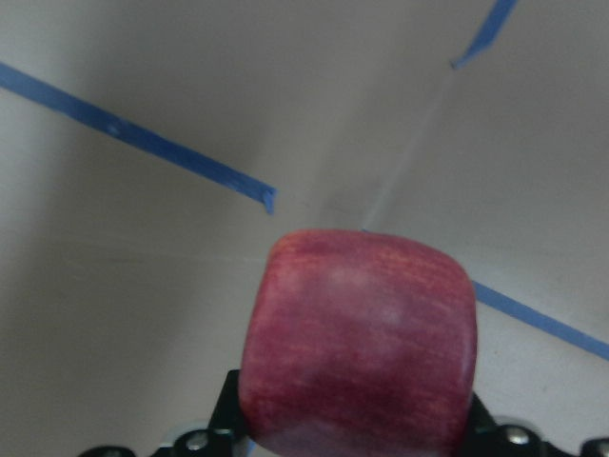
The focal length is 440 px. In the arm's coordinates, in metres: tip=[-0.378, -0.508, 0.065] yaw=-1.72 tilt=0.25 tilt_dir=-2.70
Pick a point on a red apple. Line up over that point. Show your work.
Red apple: pixel (360, 351)
Where the gripper would land: (313, 304)
Error right in the picture ~ -0.002 m
Error up in the picture ~ 0.035 m, after correcting for the viewing angle (in raw pixels, the point is below the landing spot)
Picture right, in the arm's axes = (cos(yaw), sin(yaw)) = (cos(-1.72), sin(-1.72)) = (-0.149, -0.989)
Picture up, in the arm's axes = (-sin(yaw), cos(yaw)) = (0.989, -0.149)
Move = error right * picture right + error up * picture up = -0.002 * (-0.149, -0.989) + 0.035 * (0.989, -0.149) = (0.035, -0.003) m
Goal = tip + move = (-0.378, -0.508) + (0.035, -0.003) = (-0.343, -0.511) m
Distance to move = sqrt(0.035**2 + (-0.003)**2) = 0.035 m
Lined up to begin with (within 0.02 m)? 0.035 >= 0.02, so no
